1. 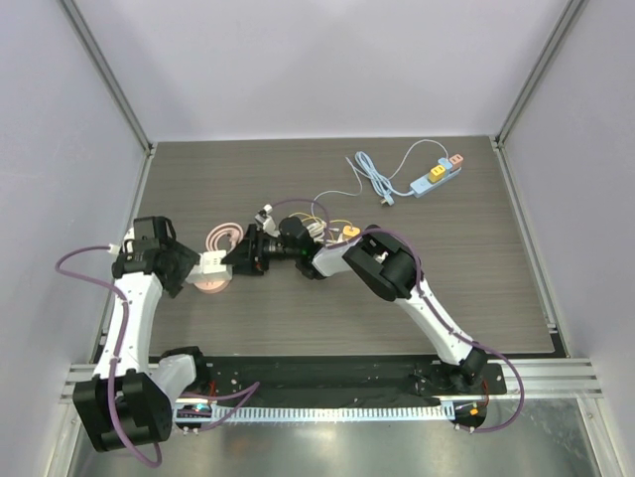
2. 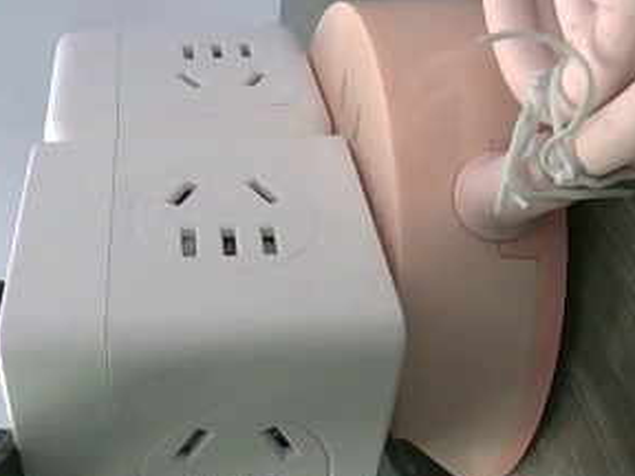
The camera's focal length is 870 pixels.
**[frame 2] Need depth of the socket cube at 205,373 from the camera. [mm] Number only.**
121

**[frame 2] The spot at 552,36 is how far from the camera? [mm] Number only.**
138

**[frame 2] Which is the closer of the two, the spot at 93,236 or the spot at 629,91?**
spot at 629,91

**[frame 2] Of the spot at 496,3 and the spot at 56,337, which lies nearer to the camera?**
spot at 56,337

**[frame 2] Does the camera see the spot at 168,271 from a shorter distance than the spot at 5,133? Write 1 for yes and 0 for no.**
1

